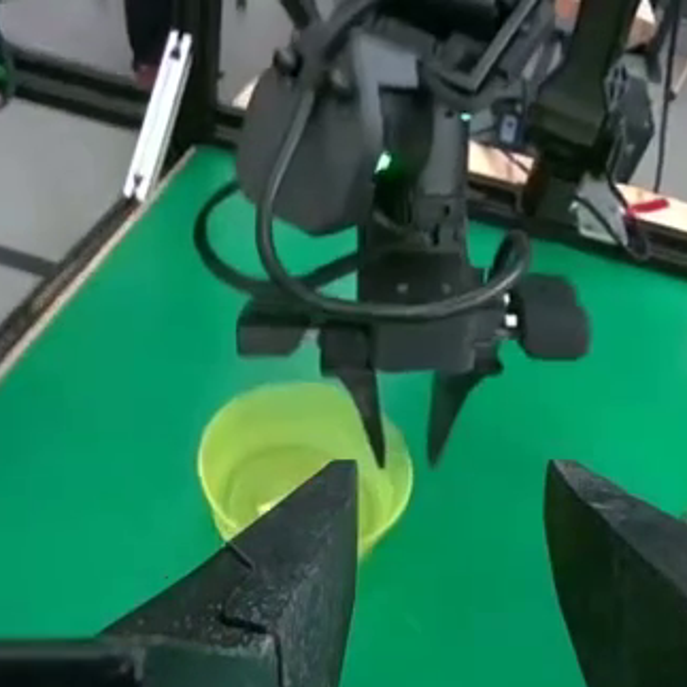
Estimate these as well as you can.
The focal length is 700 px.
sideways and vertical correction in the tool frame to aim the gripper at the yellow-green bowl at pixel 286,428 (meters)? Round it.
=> left by 0.09 m / down by 0.12 m
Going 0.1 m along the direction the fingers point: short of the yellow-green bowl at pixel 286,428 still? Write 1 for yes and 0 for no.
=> 1
